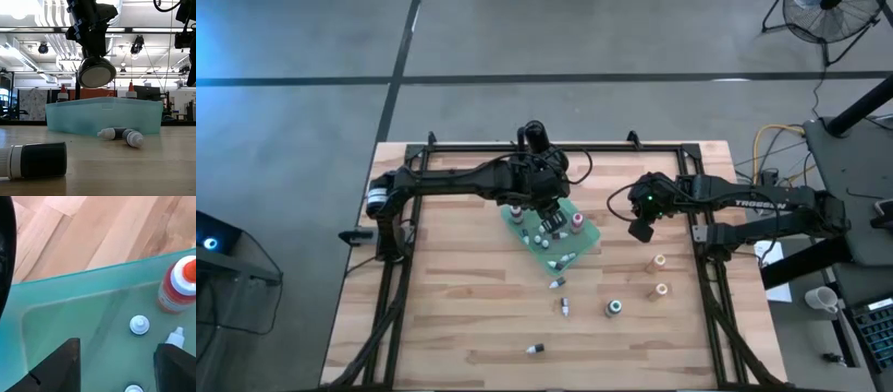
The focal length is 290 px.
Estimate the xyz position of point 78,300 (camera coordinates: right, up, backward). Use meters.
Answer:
(-0.021, -0.007, -0.309)

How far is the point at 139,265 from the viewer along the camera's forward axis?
0.282 metres

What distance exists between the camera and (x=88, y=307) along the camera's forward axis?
0.306 meters

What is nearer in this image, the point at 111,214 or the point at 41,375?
the point at 41,375

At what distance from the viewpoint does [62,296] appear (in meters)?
0.310

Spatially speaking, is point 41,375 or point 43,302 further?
point 43,302

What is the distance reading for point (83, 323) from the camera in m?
0.303

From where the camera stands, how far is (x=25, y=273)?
0.323 meters

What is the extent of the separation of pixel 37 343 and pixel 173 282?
6.43 inches

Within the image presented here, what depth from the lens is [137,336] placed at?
29.4cm

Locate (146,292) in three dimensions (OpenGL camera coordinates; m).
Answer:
(0.051, 0.002, -0.304)

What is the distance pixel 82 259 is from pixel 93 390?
5.55 inches

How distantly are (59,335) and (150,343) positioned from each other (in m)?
0.096

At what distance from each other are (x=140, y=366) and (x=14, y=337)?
13.7cm

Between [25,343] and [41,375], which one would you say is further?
[25,343]

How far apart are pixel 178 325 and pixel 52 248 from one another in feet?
0.533

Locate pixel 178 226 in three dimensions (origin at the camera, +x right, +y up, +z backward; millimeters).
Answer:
(89, 74, -316)

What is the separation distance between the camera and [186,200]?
321 millimetres

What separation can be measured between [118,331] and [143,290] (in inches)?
2.03

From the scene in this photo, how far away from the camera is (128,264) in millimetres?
273

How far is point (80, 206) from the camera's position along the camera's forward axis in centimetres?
33.2
